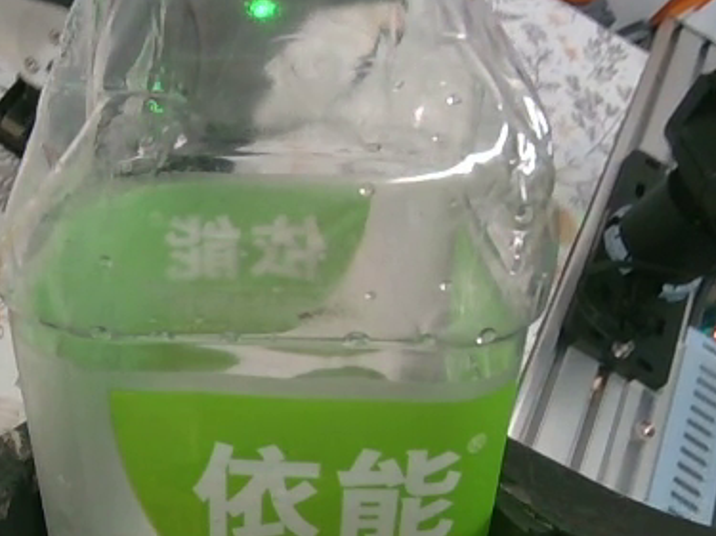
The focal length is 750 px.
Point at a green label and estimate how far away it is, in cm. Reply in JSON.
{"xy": [329, 517], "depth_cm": 7.3}
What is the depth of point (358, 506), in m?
0.072
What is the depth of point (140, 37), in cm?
7.3
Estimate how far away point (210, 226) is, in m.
0.064
